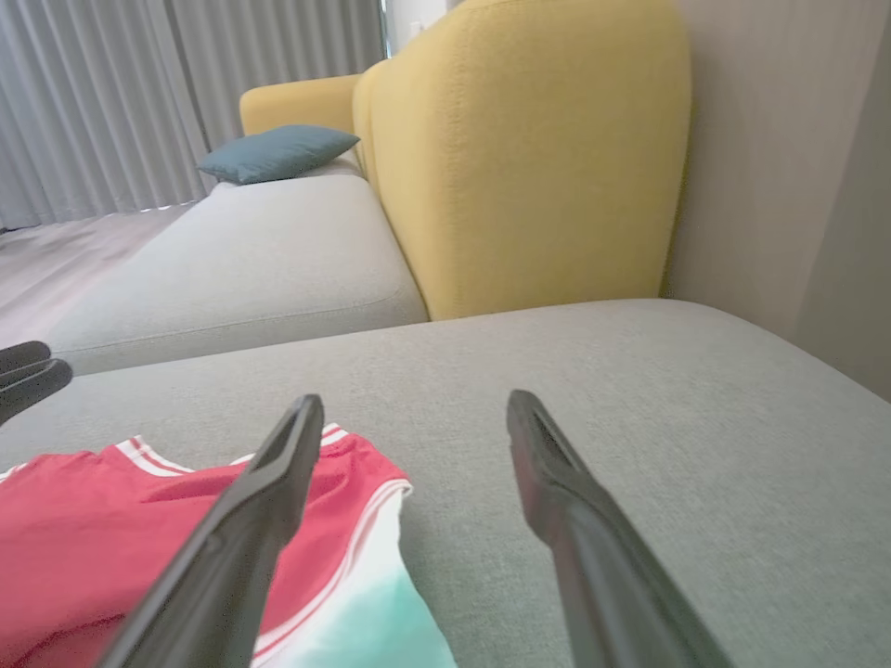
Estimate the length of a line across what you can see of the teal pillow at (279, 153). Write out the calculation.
True span ≈ 54.4 cm
Endpoints: (209, 173), (350, 134)
Span in the image = √((350 − 209)² + (173 − 134)²) = 146 px
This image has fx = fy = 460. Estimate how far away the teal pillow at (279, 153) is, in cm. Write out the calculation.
Distance = focal length × true span ÷ span in the image = 460 × 54.4 ÷ 146 = 171.4 cm
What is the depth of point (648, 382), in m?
0.338
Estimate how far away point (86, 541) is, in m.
0.216
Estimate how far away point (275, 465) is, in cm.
8.7
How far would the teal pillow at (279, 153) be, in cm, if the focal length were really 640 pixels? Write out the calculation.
Distance = focal length × true span ÷ span in the image = 640 × 54.4 ÷ 146 = 238.5 cm
